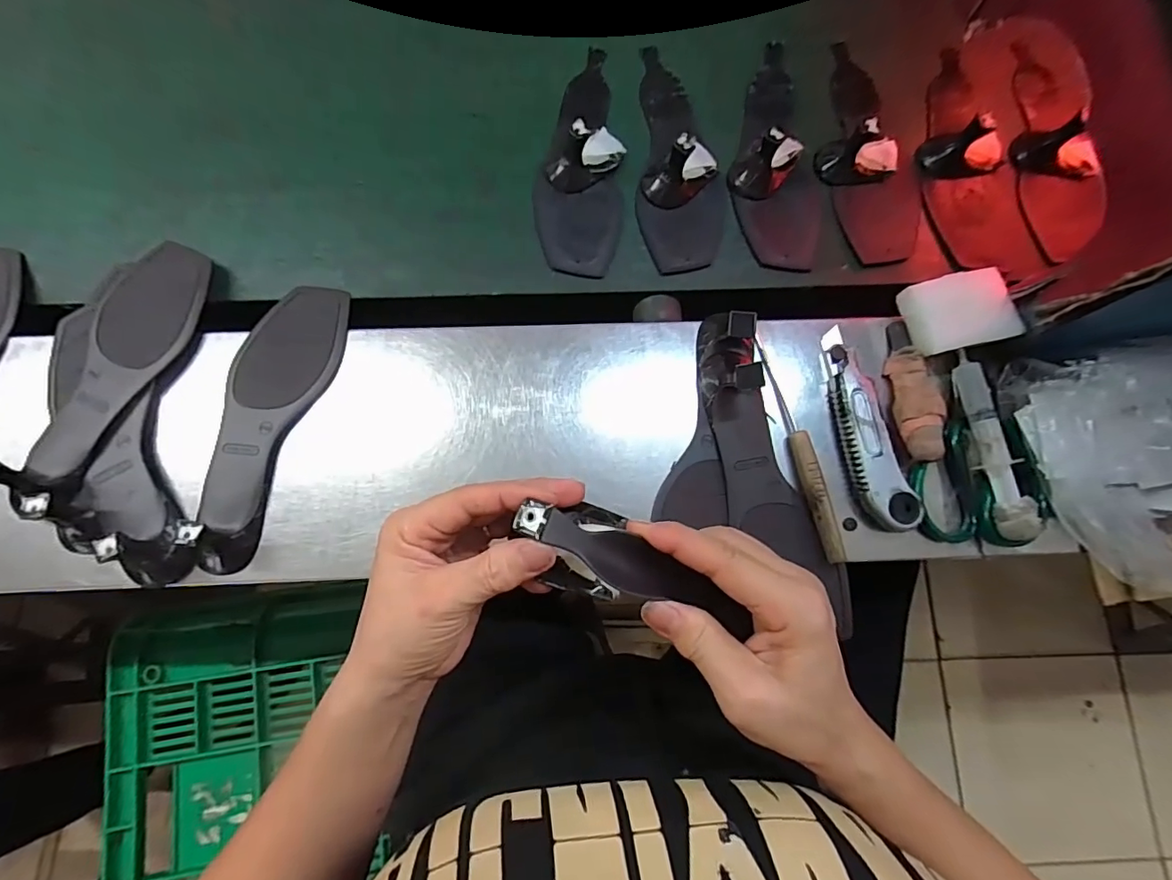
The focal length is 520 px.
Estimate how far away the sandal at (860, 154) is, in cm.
46.0
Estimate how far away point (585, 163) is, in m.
0.433
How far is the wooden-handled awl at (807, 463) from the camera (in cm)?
39.8
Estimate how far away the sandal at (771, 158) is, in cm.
46.0
